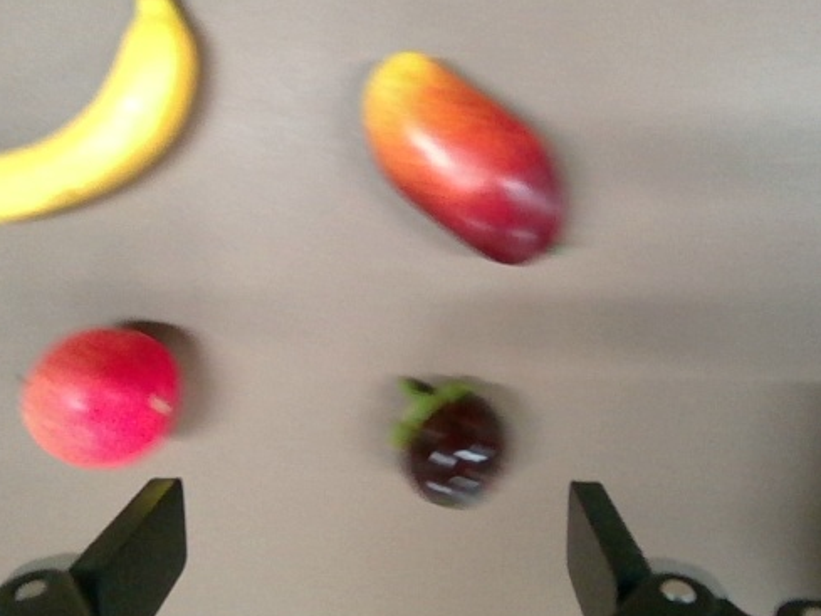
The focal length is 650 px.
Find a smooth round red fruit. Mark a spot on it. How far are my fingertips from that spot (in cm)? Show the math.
Where the fingertips would meet: pixel (375, 515), depth: about 16.4 cm
Smooth round red fruit: pixel (98, 396), depth: about 33.0 cm
Forward = object depth - fingertip depth = 33.0 - 16.4 = 16.6 cm
Right of the fingertips: about -15.2 cm
Down from the fingertips: about 0.3 cm
Straight-line distance = sqrt(forward^2 + right^2 + down^2) = sqrt(16.6^2 + (-15.2)^2 + 0.3^2) = 22.5 cm
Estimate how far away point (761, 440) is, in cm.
36.8
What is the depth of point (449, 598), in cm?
41.0
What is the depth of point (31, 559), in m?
0.437
